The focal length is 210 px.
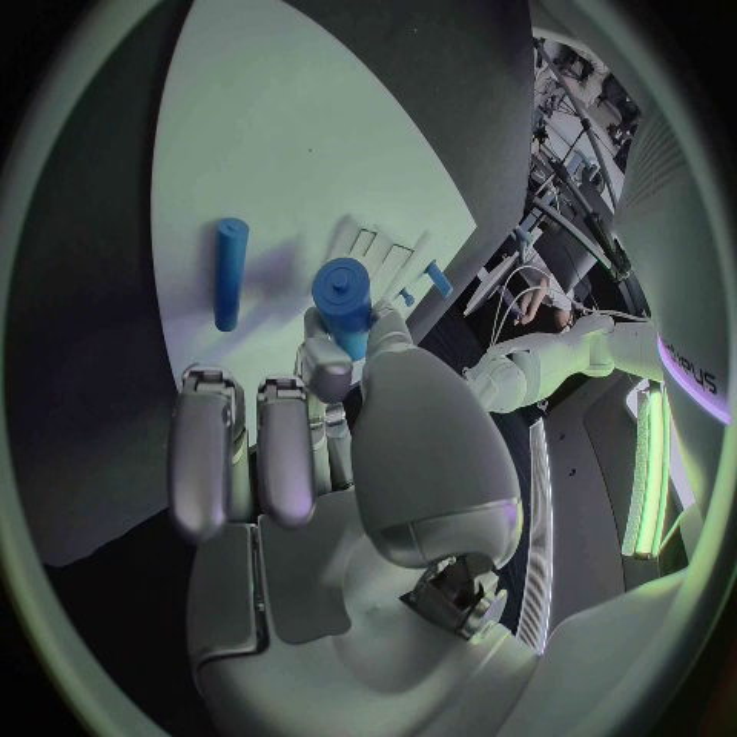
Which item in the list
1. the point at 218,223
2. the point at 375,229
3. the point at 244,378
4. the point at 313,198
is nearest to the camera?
the point at 218,223

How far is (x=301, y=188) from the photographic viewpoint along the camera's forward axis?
0.291 feet

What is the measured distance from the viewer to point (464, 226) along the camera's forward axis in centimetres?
25.3

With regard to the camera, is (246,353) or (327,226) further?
(246,353)

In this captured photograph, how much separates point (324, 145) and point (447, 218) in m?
0.185

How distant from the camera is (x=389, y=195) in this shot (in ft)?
0.430

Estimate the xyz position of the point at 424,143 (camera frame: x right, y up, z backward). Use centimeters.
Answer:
(4.4, 12.7, -10.9)

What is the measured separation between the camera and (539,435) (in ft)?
7.021

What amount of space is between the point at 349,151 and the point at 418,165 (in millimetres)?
66

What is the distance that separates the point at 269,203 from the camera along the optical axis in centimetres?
8.3

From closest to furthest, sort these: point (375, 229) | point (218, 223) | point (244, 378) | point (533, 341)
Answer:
point (218, 223), point (375, 229), point (244, 378), point (533, 341)

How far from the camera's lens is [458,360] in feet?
6.060

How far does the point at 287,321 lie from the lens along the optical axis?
6.39 inches

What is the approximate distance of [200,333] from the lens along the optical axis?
0.105m

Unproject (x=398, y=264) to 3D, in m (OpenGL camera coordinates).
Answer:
(0.032, 0.075, -0.177)

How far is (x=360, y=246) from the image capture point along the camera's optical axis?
0.137 metres

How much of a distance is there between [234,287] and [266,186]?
4.2 centimetres

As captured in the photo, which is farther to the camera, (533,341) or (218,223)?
(533,341)

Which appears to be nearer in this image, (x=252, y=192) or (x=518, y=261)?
(x=252, y=192)

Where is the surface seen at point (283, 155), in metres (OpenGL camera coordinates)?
(-0.036, 0.077, -0.070)

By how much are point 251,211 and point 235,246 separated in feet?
0.064

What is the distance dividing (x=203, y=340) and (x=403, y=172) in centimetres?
16.4

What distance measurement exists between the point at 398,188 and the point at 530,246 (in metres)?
1.468
